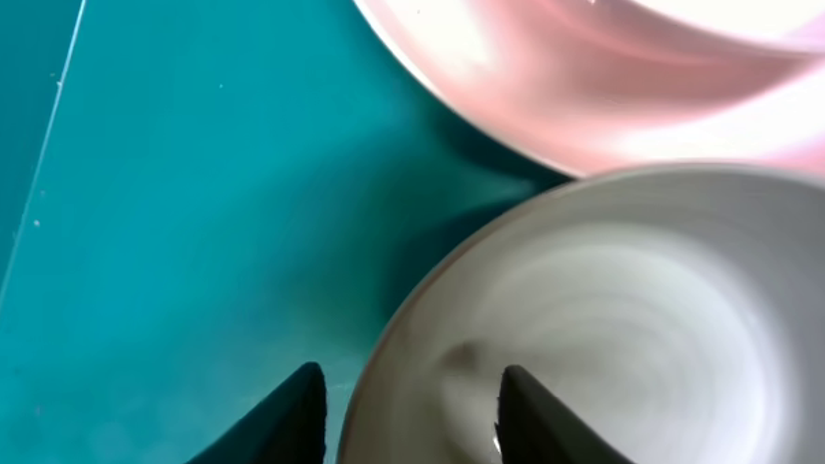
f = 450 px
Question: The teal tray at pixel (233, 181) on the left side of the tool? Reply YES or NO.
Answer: YES

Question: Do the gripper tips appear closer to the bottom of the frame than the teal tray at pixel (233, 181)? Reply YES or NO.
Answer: YES.

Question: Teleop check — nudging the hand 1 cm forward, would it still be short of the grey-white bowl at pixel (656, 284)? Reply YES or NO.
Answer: YES

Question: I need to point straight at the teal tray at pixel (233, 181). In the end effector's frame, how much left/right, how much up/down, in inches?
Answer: Aligning the claw with the teal tray at pixel (233, 181) in the gripper's own frame takes 2.0 in left and 1.2 in up.

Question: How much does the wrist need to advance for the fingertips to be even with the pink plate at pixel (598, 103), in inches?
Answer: Looks like 1.5 in.

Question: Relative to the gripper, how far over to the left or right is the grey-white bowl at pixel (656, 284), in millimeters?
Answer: Roughly 62 mm right for the grey-white bowl at pixel (656, 284).

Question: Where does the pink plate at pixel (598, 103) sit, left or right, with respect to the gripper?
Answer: Confirmed: right.

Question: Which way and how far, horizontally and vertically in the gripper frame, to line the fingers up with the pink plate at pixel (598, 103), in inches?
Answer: To center the pink plate at pixel (598, 103) on the tool axis, the gripper moves 1.8 in right and 2.1 in up.

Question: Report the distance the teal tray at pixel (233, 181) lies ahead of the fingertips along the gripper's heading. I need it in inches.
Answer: About 1.9 in.

